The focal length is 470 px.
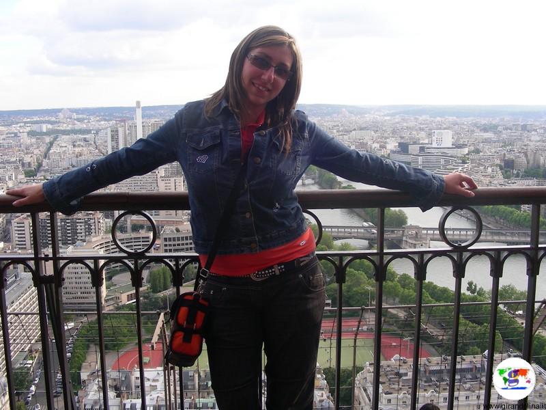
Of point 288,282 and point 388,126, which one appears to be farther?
point 388,126

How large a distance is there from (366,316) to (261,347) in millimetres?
1011

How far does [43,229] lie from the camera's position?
213 cm

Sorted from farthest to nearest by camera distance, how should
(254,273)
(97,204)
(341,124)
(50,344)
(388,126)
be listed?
(388,126), (341,124), (50,344), (97,204), (254,273)

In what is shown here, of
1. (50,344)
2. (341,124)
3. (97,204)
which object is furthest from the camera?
(341,124)

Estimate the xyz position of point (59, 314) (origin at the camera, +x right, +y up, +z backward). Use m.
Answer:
(-0.82, -0.42, -1.82)

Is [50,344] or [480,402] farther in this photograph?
[480,402]

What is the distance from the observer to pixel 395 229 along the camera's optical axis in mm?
2248

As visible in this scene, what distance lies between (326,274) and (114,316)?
42.2 inches

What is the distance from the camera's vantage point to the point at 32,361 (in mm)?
2664

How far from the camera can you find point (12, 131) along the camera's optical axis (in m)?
8.43

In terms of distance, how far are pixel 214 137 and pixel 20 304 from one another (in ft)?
4.46

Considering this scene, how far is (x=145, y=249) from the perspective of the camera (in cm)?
175

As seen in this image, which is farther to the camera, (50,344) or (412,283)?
(412,283)

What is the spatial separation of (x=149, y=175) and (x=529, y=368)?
2557 millimetres

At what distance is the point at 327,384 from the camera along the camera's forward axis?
2.89 m

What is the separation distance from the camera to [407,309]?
2459 mm

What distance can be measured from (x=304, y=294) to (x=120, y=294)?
1181 millimetres

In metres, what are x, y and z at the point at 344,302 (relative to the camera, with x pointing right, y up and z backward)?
(0.34, -0.46, -2.26)

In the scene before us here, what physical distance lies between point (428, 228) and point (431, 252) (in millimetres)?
416

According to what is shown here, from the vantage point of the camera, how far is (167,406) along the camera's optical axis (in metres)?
2.36

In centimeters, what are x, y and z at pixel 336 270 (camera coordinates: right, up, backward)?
(25, -26, -188)

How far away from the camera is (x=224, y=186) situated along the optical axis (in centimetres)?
139
